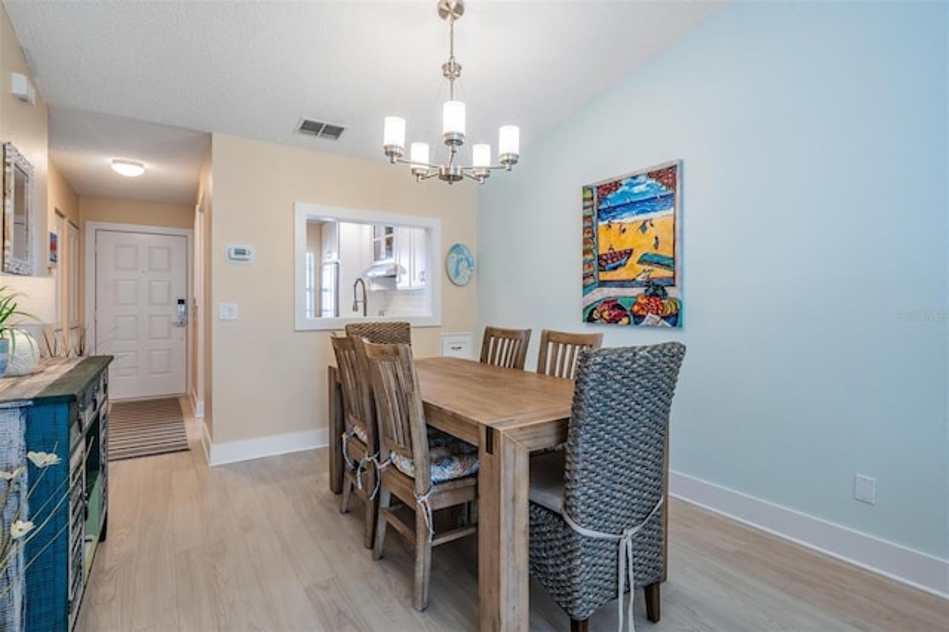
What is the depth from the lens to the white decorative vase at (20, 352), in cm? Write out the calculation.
Opposite edges: (20, 328), (20, 376)
Physical size across the line of sight ≈ 18.0 cm
Size in the image = 376 − 328 = 48 px
Focal length ≈ 460 px
Depth = focal length × physical size ÷ size in the image = 460 × 18.0 ÷ 48 = 172.5 cm
